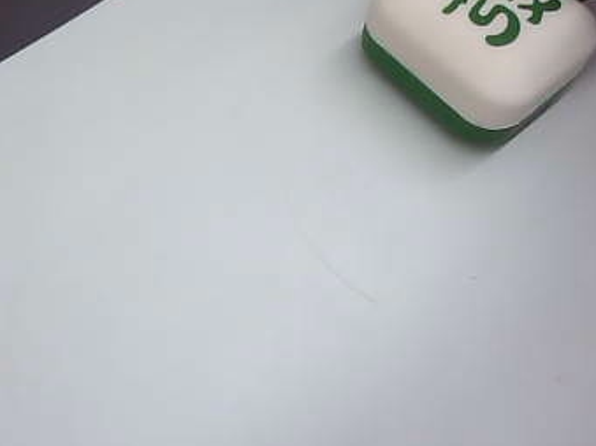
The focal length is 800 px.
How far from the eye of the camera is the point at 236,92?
441 mm

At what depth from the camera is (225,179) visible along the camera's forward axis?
0.41 metres

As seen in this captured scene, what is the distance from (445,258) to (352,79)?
4.59 inches

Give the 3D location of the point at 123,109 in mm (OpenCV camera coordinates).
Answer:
(-94, -62, 425)

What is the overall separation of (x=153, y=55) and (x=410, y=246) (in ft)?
0.58

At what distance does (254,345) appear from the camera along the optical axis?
37.7cm

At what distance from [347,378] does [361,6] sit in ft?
0.75

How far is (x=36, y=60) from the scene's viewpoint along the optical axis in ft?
1.42

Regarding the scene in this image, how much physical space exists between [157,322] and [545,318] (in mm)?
189

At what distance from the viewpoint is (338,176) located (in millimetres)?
425

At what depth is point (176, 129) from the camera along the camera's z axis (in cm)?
42.5

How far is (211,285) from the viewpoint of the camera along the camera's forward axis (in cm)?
38.8

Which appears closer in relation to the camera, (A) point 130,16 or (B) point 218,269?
(B) point 218,269

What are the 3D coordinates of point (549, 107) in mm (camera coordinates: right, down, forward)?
(140, -65, 463)

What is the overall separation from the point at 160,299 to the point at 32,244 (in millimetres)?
70

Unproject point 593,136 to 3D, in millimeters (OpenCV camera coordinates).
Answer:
(162, -48, 460)

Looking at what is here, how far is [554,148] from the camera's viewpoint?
1.484 feet

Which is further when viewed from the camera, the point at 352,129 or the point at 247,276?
the point at 352,129

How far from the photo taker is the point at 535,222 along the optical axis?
0.43m

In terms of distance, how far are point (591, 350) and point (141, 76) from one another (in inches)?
10.65

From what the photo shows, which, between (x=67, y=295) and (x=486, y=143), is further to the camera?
(x=486, y=143)
